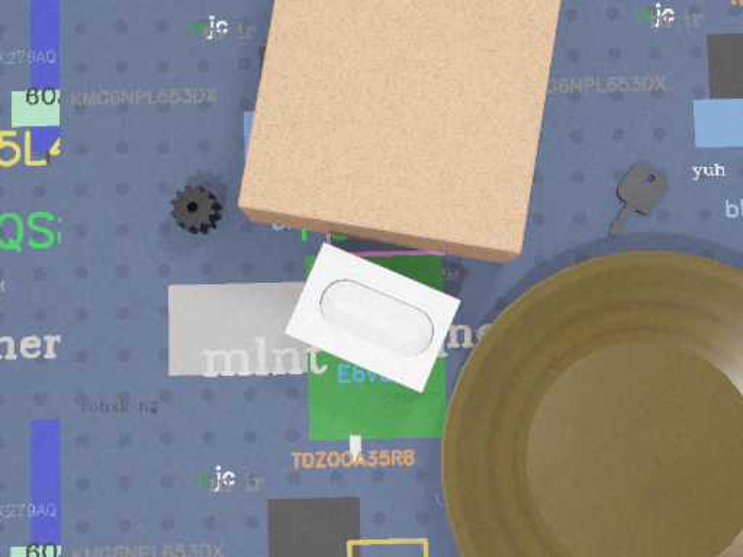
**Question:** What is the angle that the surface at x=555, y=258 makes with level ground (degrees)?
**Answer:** 0 degrees

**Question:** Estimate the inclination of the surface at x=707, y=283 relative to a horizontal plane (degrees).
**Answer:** 25 degrees

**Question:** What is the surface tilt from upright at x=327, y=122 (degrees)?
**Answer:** 90 degrees

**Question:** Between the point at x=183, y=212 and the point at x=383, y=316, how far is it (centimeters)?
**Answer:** 11.4cm

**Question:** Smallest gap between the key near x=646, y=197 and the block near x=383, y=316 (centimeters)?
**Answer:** 8.8cm

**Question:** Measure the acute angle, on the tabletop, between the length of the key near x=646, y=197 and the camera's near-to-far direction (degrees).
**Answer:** 40 degrees

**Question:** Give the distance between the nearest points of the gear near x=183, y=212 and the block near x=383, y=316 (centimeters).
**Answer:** 5.7cm

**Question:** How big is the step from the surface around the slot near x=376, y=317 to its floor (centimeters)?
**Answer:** 1.6cm

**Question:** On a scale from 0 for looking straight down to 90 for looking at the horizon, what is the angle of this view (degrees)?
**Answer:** 4 degrees

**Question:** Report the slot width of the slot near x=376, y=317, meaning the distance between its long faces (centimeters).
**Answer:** 2.4cm

